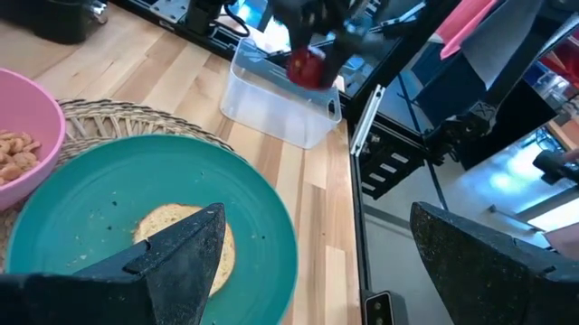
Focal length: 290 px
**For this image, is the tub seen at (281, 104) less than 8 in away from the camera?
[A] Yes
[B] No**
B

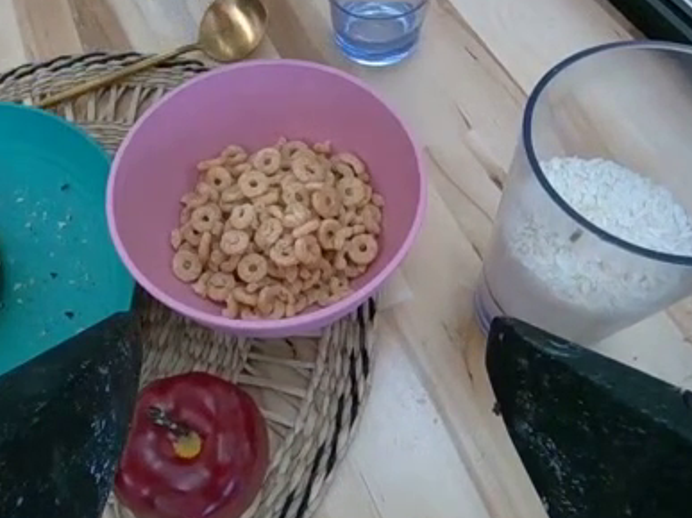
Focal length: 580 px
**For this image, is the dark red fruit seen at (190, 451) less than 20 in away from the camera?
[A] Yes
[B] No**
A

